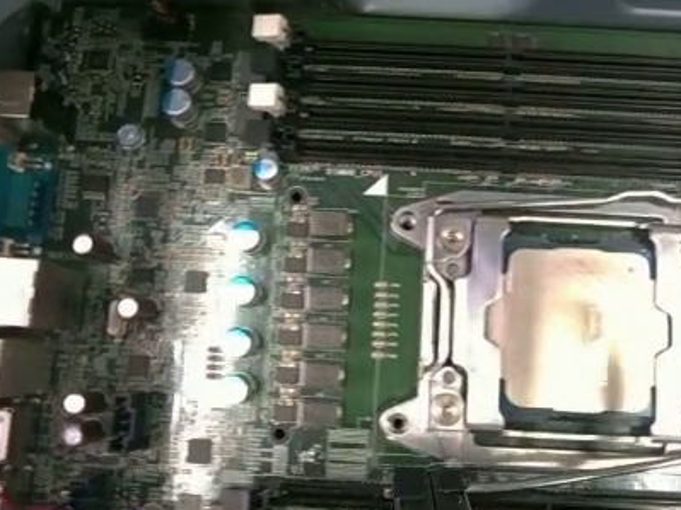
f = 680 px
The camera depth at the spot at pixel [579, 150] is 191 mm.
The spot at pixel [154, 425] and the spot at pixel [579, 150] sit about 142 mm from each other.
The distance between the lens and the spot at pixel [615, 365] is 176 mm.
The distance from the camera to the spot at pixel [473, 135] is 194 mm.
Between the spot at pixel [615, 365] and the spot at pixel [473, 135], the distance is 75 mm.
The distance between the lens and the spot at pixel [265, 466] is 186 mm.
The spot at pixel [154, 425] sits 190 mm from the camera.
From the viewpoint of this photo, the spot at pixel [243, 69] is 200 mm away.
